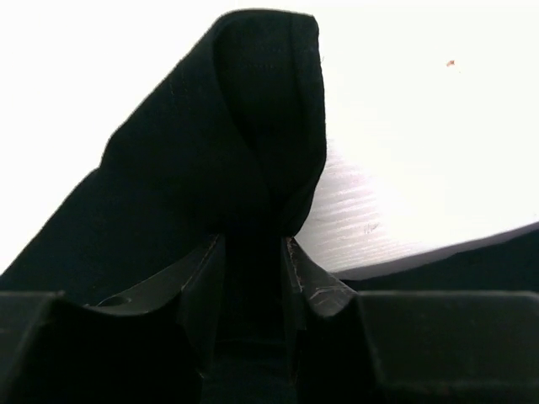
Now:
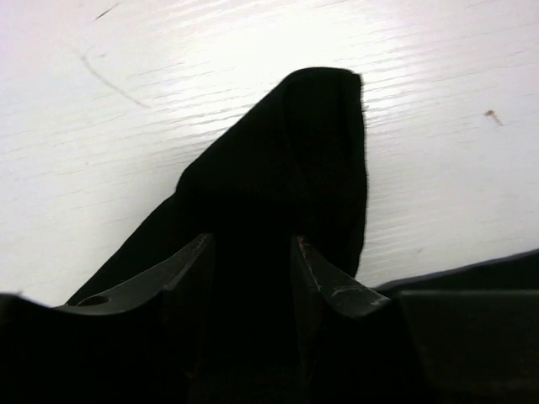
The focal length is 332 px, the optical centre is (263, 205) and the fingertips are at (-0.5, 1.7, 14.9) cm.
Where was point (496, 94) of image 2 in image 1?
[457, 39]
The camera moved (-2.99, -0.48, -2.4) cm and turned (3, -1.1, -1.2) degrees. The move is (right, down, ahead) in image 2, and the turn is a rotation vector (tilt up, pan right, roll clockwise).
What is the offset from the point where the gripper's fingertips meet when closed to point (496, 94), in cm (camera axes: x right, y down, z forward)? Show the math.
In image 1: (457, 39)
Lens distortion: small
Without the rotation = (457, 39) rotated by (-3, 1.1, 1.2) degrees = (464, 63)
Parallax in x = 464 - 496 = -32 px
Pixels from centre = 464 - 263 = 201 px
Depth = (focal length × move right - pixels from centre × move ahead) / parallax = (332 × (-2.99) - 201 × (-2.4)) / (-32) = (-992.68 - (-482.4)) / (-32) = -510.28 / (-32) = 15.9 cm
Right of the camera ≈ 11.3 cm
Down from the camera ≈ -5.4 cm
From the fingertips = (right, down, depth) - fingertips = (11.3, -5.4, 15.9) - (-0.5, 1.7, 14.9) = (11.8, -7.1, 1.0) cm
Between the fingers? no
